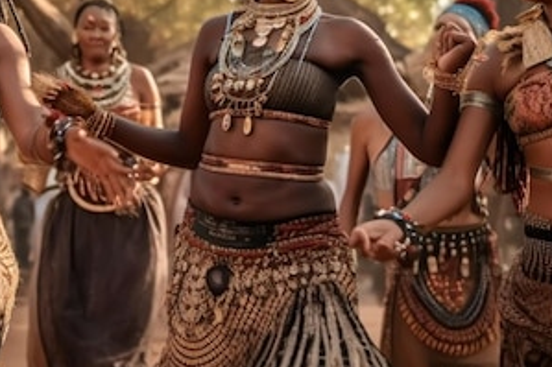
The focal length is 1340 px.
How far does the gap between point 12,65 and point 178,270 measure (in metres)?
0.92

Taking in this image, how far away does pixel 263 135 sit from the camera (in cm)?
452

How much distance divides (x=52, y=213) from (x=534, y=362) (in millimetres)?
3688

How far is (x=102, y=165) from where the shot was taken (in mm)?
4103

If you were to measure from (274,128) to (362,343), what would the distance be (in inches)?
31.4

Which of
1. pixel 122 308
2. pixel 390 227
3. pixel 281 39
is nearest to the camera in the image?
pixel 390 227

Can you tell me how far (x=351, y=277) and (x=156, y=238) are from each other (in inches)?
118

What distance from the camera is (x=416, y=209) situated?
408 centimetres

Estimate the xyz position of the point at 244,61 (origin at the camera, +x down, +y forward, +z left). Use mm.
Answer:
(-425, 4646, 109)

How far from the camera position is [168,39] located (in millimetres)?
34403

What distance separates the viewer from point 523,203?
4.69 m

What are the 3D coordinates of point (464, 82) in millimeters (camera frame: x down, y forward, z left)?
(-347, 4572, -642)

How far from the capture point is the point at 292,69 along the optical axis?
455 centimetres

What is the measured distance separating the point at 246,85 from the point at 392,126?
1.75 ft

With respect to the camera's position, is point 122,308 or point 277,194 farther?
point 122,308

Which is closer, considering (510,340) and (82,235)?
(510,340)

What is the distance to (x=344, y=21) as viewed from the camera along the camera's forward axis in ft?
15.2

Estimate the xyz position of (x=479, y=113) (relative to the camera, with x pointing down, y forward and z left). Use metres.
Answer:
(-0.23, 4.48, -0.68)

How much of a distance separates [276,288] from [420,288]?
2051mm

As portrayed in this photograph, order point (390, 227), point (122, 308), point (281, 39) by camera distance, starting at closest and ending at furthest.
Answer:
1. point (390, 227)
2. point (281, 39)
3. point (122, 308)

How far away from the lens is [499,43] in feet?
15.0

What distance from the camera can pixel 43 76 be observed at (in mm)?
4614

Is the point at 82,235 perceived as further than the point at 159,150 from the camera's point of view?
Yes
